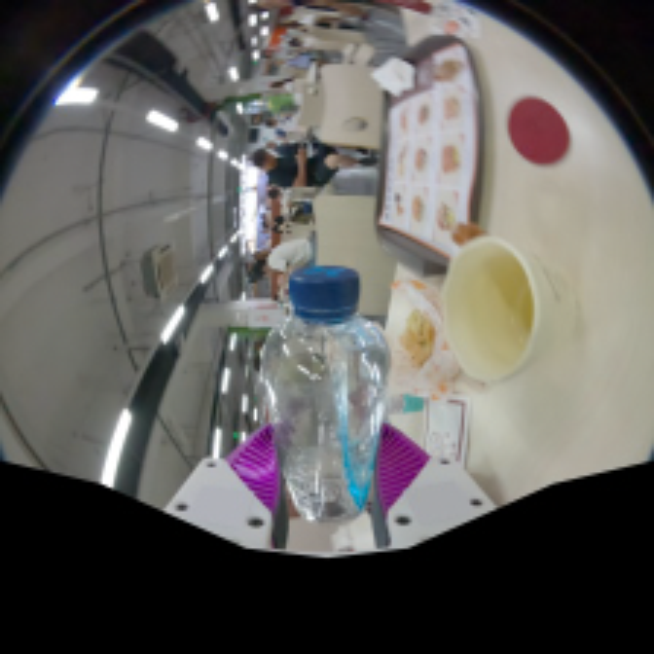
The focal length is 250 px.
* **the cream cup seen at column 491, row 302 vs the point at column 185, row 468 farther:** point at column 185, row 468
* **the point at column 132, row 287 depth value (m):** 3.0
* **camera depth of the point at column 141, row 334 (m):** 3.2
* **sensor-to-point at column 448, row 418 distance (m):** 0.3
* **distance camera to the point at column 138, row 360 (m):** 3.1
